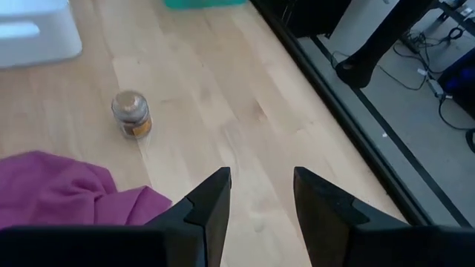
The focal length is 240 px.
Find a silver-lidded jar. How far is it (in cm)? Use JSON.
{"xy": [130, 111], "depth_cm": 27.2}
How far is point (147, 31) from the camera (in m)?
0.414
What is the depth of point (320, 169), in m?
0.348
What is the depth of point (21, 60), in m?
0.324
